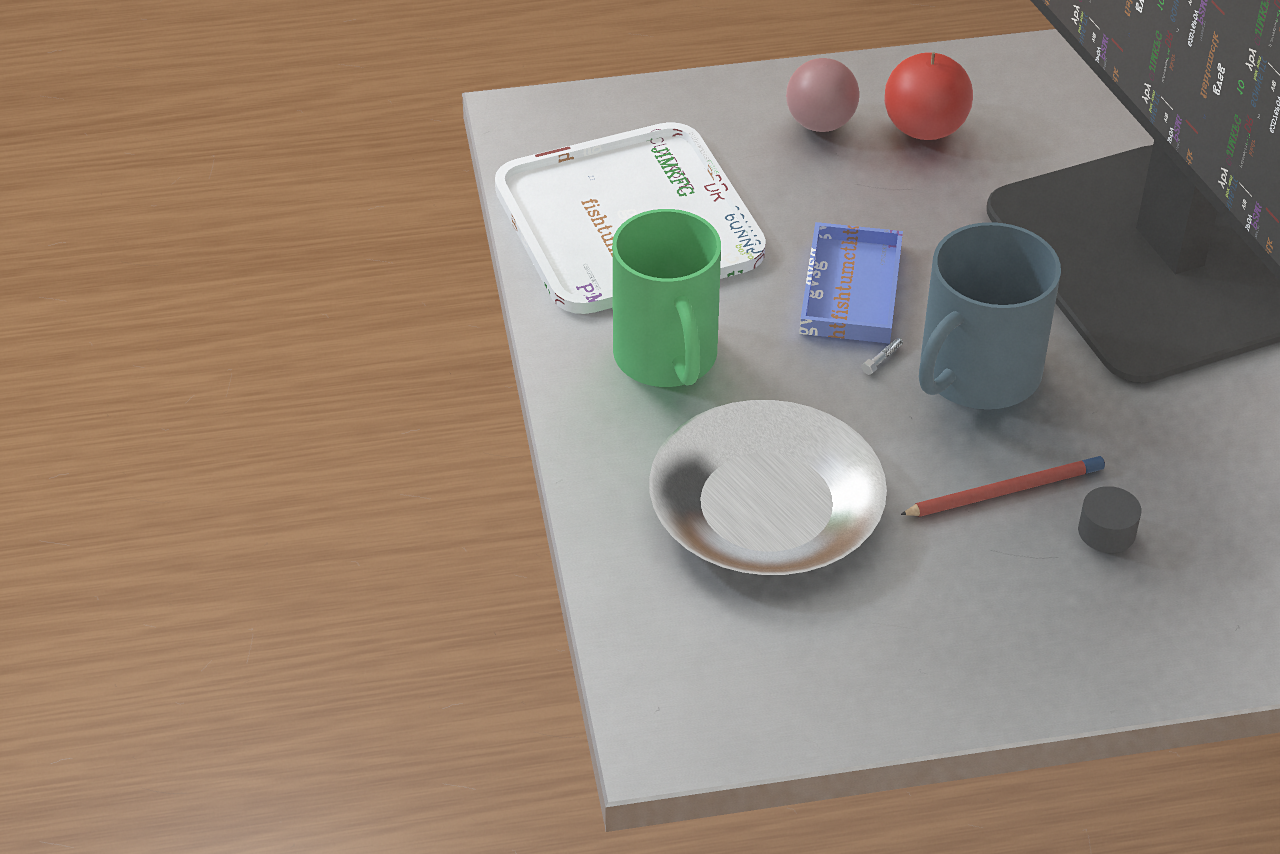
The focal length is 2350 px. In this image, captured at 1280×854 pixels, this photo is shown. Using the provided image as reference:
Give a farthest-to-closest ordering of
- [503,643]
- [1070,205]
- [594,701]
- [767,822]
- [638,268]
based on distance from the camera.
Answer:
[503,643] → [767,822] → [1070,205] → [638,268] → [594,701]

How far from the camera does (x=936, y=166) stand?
1.807 m

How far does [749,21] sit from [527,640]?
3.591 feet

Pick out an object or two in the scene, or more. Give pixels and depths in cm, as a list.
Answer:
- bolt [880,357]: 165.1 cm
- plate [767,487]: 157.0 cm

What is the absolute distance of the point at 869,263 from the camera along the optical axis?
1.726 metres

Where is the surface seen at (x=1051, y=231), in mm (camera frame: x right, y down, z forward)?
(305, -145, 1740)

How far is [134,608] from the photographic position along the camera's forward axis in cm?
245.1

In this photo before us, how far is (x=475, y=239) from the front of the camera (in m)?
2.853

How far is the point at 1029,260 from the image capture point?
63.87 inches

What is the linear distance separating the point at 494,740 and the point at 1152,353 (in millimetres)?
925

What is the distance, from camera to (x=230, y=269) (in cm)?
281.5

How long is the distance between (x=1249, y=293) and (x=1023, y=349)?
0.696 feet

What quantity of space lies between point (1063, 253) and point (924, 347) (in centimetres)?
15.9

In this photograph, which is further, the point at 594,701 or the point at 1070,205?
the point at 1070,205

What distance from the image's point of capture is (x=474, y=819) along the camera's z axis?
2270mm

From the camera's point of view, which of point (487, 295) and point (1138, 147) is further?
point (487, 295)

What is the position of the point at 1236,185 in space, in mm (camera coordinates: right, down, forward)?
(401, -162, 1578)

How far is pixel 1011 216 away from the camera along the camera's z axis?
5.747ft
